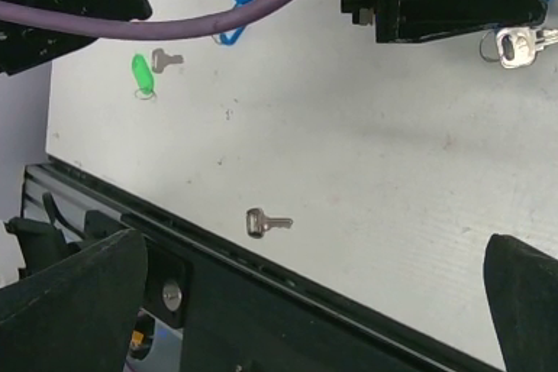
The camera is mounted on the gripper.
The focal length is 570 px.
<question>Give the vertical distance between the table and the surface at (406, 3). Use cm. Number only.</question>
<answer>9.5</answer>
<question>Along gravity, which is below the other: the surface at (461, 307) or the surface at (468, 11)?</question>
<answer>surface at (461, 307)</answer>
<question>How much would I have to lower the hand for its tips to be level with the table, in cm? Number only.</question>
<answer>21.0</answer>
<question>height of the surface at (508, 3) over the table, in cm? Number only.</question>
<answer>5.5</answer>
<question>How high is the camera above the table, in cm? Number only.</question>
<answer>32.0</answer>
